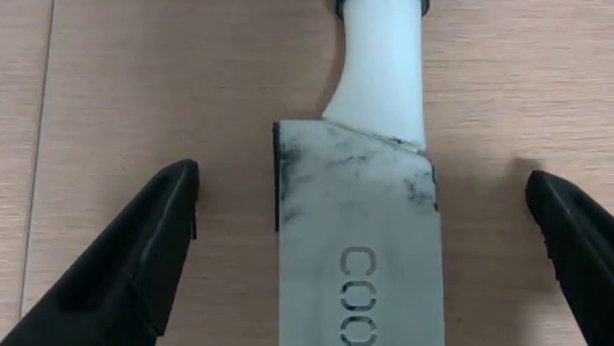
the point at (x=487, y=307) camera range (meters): 0.13
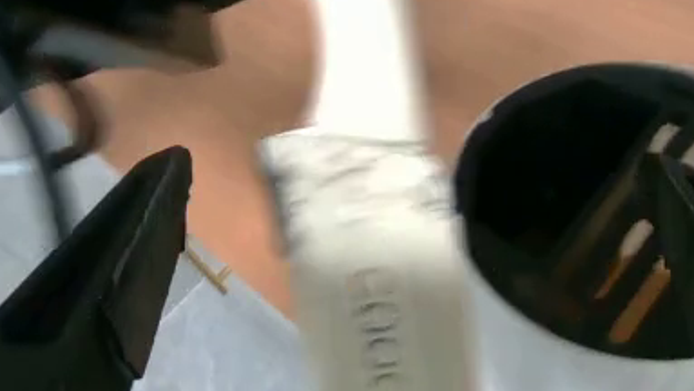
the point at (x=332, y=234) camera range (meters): 0.14
